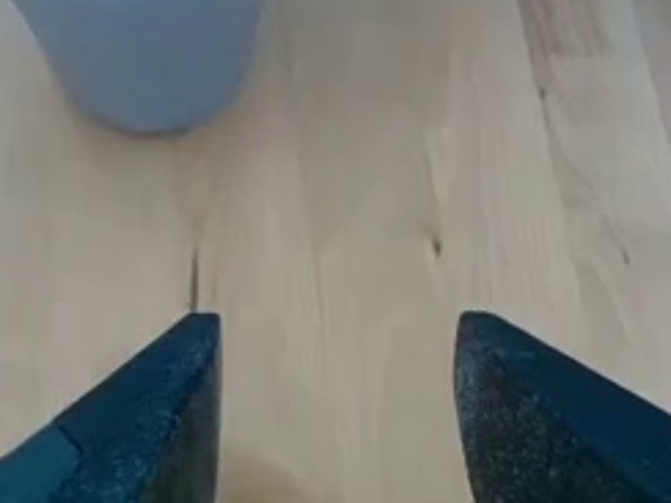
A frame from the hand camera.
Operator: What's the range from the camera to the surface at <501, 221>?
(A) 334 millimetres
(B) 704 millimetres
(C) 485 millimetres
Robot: A
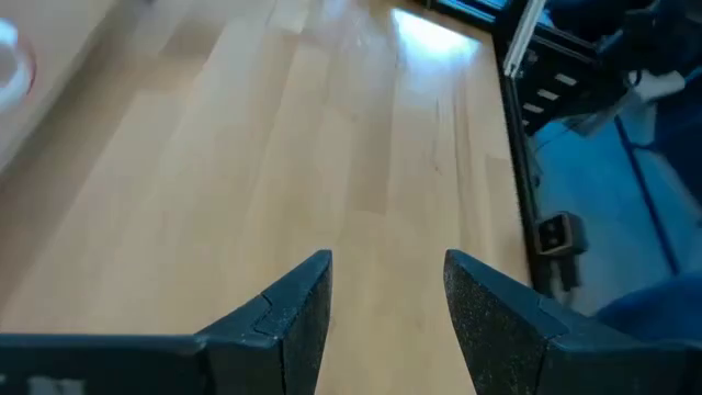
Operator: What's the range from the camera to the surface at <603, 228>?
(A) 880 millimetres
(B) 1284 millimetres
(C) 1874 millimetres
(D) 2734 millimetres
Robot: C
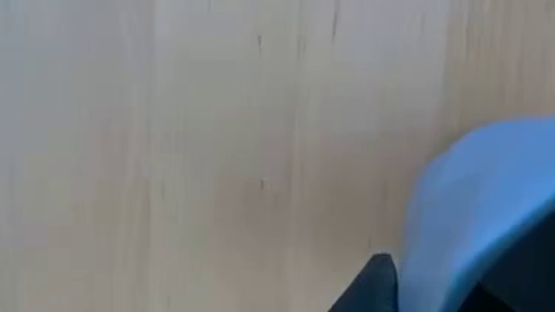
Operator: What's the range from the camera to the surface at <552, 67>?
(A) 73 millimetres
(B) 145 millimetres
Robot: B
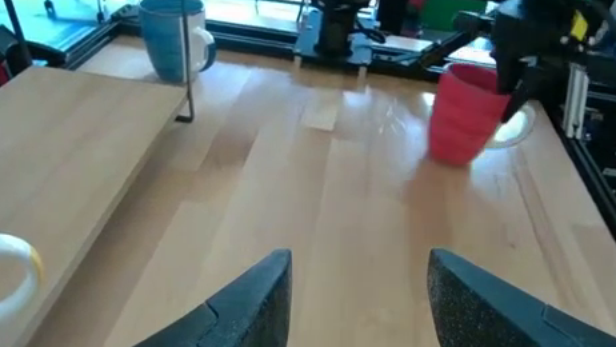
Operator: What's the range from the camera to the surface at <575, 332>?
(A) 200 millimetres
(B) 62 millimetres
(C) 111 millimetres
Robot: B
